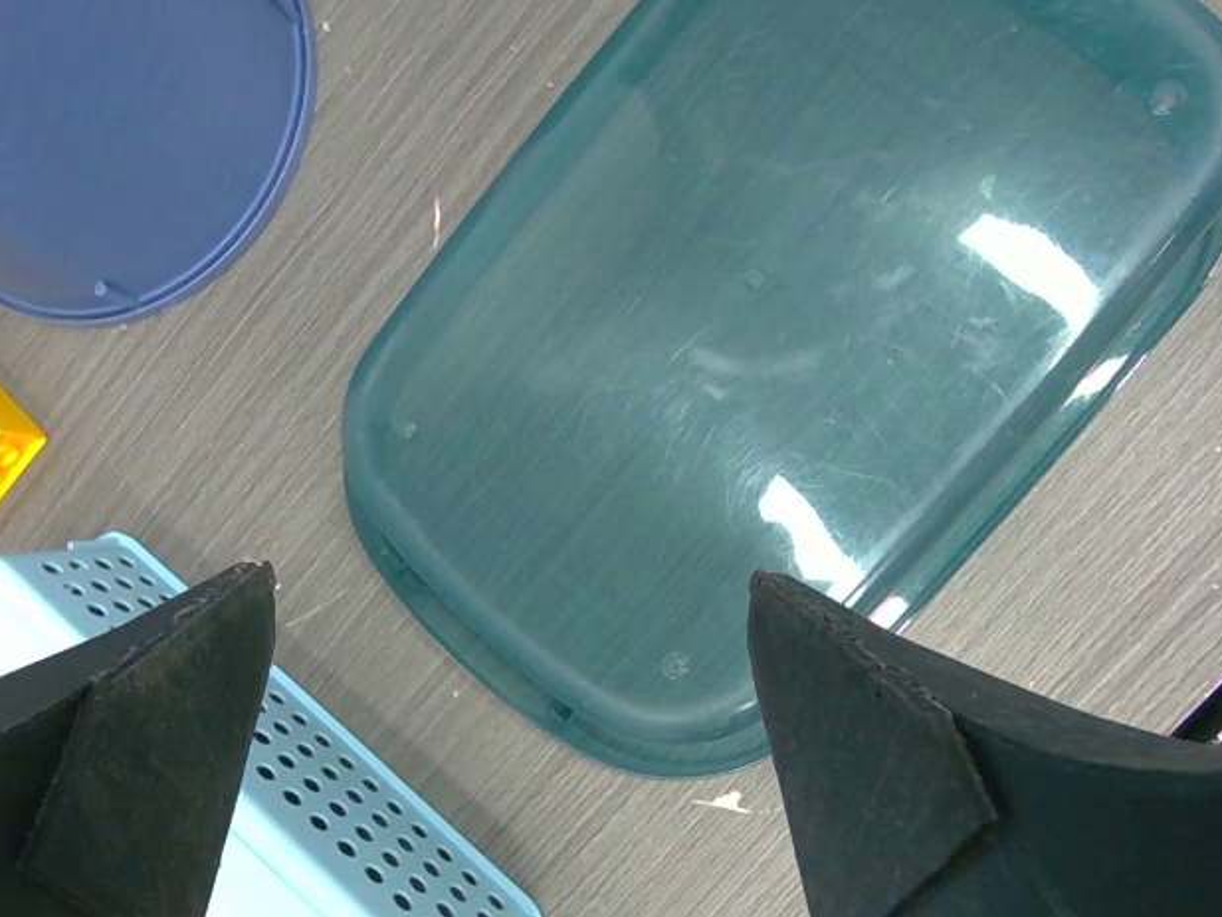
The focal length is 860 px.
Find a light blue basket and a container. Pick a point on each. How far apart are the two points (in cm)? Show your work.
Light blue basket: at (351, 872), depth: about 32.4 cm
Container: at (816, 268), depth: about 36.6 cm
Gap across the image: about 30.7 cm
Depth gap = 36.6 - 32.4 = 4.2 cm
Straight-line distance = sqrt(gap across the image^2 + depth gap^2) = sqrt(30.7^2 + 4.2^2) = 31.0 cm
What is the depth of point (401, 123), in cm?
41.6
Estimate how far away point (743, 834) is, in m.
0.36
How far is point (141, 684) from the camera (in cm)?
9.7
